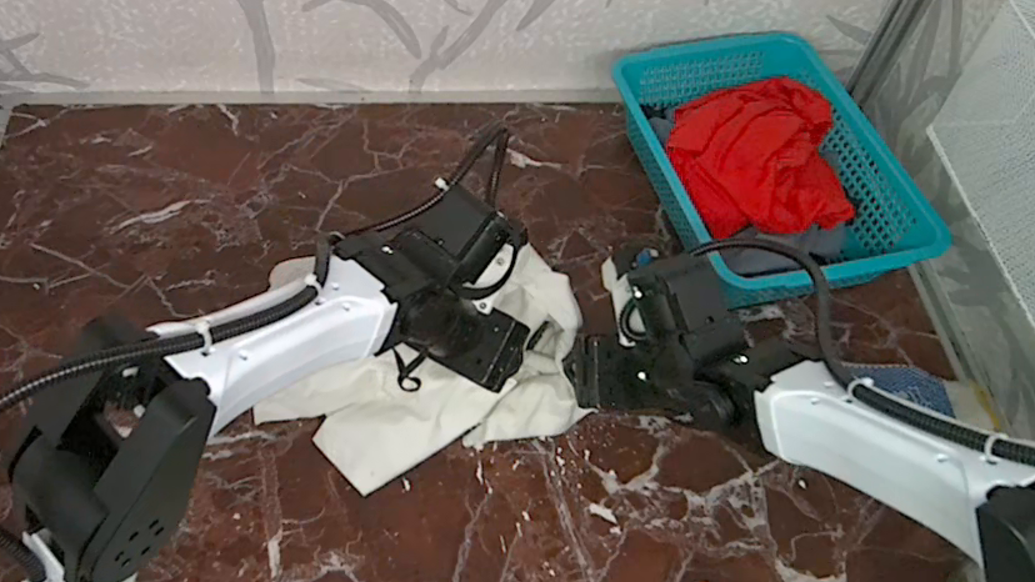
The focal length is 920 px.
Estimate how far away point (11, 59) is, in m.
1.232
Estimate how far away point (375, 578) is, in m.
0.845
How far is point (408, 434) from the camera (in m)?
0.920
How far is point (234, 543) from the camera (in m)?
0.868
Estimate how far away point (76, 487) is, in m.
0.497
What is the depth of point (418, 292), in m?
0.654
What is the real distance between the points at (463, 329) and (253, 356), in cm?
26.8
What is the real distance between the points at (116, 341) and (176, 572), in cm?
43.7
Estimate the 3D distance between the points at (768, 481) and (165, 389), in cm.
67.3
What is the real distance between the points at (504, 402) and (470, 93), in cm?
48.5
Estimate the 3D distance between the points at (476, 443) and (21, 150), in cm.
69.1
